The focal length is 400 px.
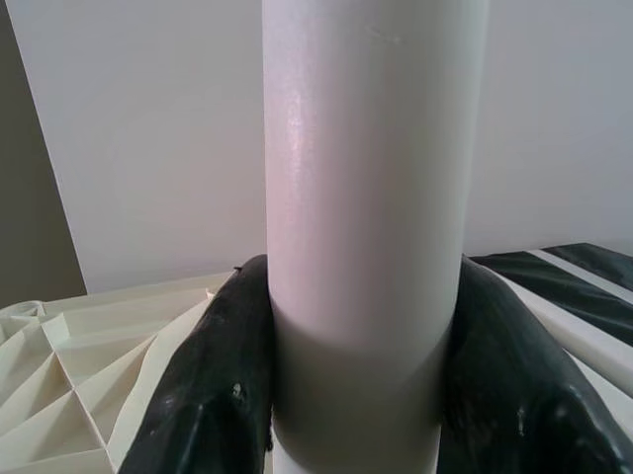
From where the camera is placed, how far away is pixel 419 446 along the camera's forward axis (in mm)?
71

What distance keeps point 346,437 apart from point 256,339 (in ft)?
0.080

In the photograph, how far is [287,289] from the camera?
2.59 inches

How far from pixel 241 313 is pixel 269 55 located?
0.137 ft

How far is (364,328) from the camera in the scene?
6.1cm

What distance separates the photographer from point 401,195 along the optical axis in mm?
58

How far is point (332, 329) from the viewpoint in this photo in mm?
62

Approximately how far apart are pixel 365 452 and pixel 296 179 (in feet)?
0.160

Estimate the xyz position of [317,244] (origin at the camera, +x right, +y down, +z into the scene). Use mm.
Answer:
(0, 2, 61)

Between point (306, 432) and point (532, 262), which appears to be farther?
point (532, 262)

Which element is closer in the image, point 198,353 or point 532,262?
point 198,353

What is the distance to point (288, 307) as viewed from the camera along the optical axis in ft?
0.217

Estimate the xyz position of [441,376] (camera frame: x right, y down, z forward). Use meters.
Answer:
(0.021, 0.025, 0.068)

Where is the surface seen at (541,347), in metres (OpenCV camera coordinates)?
(0.033, 0.016, 0.058)

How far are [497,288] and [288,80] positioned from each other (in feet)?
0.157

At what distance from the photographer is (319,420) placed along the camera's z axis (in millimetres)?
69

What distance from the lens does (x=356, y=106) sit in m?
0.056

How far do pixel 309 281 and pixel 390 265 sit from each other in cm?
1.3

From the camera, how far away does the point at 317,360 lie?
65 mm

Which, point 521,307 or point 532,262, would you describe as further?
point 532,262
